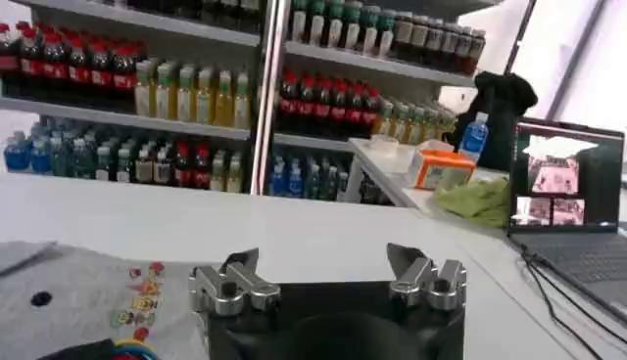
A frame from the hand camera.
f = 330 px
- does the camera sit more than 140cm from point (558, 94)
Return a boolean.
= true
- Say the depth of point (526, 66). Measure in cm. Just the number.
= 207.1
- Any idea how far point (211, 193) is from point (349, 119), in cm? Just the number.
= 91.0
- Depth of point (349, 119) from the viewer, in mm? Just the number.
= 1390
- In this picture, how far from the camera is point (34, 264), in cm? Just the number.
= 35.8
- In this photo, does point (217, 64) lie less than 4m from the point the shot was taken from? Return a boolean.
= true
